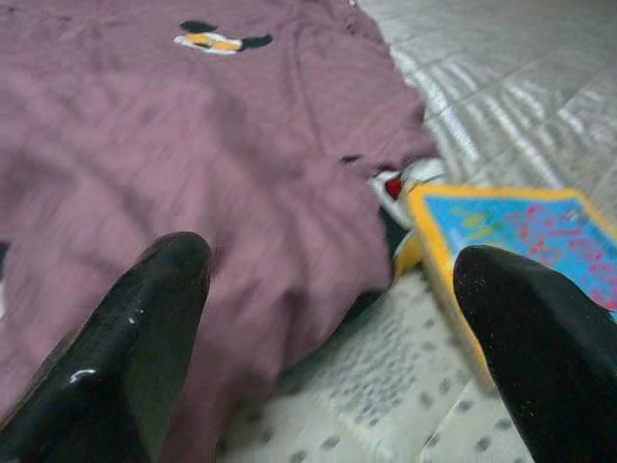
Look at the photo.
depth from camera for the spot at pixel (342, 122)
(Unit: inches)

Estimated at 15.4 inches.

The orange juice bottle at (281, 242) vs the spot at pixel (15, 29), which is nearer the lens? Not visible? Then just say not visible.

not visible

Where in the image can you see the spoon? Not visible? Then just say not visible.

not visible

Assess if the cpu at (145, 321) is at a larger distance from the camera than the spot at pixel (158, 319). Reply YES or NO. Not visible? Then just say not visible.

not visible

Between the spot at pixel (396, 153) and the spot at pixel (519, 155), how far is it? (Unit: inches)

I'd say 7.2 inches.

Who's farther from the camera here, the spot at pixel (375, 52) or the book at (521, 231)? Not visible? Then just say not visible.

The spot at pixel (375, 52) is further.

